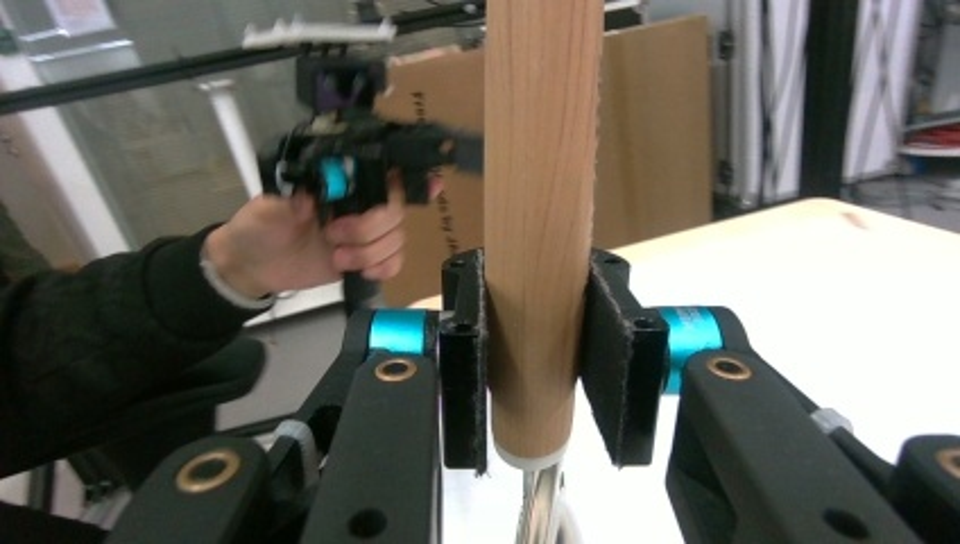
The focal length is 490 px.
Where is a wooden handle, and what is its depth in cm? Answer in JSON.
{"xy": [544, 32], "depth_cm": 7.1}
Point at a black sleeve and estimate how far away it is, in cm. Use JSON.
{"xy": [112, 325], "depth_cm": 34.7}
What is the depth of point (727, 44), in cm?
193.1
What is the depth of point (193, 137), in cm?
200.2
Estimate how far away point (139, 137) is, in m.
1.96
